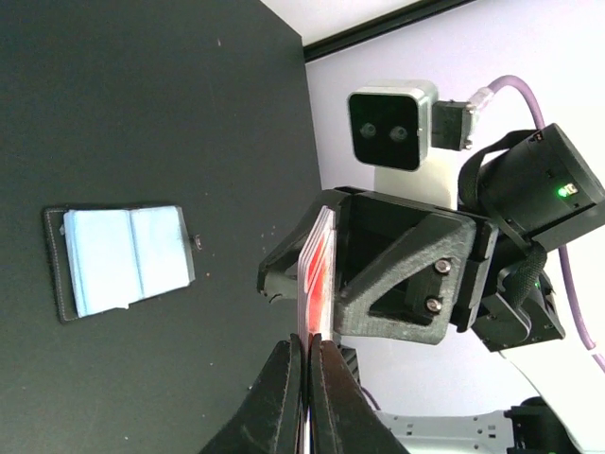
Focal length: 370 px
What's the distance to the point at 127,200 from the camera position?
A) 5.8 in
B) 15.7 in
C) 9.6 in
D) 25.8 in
B) 15.7 in
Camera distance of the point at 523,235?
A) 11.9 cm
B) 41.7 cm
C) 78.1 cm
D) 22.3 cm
D) 22.3 cm
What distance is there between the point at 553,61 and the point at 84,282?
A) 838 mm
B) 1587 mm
A) 838 mm
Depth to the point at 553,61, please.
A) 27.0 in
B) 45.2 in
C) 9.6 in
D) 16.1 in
A) 27.0 in
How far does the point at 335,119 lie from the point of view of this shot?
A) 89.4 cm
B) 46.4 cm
A) 89.4 cm
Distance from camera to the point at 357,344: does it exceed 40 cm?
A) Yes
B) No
A) Yes
